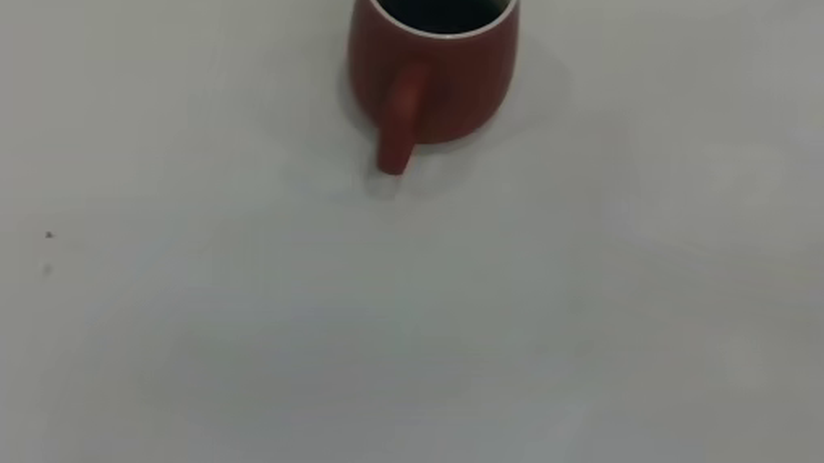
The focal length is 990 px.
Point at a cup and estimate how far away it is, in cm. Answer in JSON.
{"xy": [434, 46], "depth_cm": 49.6}
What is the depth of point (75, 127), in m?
0.565
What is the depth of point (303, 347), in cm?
51.0
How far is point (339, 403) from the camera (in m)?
0.498
